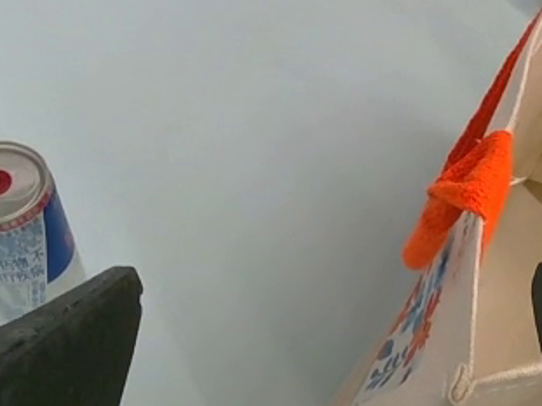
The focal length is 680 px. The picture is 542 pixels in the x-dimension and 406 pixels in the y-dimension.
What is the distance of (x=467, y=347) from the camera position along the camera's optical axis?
17.6cm

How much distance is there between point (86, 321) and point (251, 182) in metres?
0.40

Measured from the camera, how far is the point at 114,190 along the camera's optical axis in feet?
1.67

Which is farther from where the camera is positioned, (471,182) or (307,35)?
(307,35)

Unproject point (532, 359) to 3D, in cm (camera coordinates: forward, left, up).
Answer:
(44.8, -17.8, -10.7)

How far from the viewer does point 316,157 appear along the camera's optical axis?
538mm

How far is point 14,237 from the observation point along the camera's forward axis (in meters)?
0.35

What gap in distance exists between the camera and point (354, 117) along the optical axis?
0.56m

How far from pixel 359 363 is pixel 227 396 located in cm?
8.7

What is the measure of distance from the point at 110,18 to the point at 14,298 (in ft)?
0.99

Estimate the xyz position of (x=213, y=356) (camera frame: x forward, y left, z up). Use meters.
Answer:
(0.443, 0.036, -0.098)

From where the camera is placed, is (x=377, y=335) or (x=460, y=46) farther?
(x=460, y=46)

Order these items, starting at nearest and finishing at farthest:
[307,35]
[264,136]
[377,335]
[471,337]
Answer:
[471,337] < [377,335] < [264,136] < [307,35]

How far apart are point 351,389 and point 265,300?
0.09m

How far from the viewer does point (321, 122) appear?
55.8 centimetres

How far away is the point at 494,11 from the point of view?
654 mm

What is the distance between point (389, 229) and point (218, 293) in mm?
135

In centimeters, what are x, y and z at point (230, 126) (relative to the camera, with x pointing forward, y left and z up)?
(55.0, 3.1, 6.1)

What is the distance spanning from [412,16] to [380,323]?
1.057 feet

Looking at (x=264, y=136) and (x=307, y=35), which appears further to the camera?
(x=307, y=35)

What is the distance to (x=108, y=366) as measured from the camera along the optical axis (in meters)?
0.13

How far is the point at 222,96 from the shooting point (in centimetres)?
56.8

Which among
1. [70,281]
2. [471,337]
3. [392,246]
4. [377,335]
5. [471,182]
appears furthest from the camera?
[392,246]
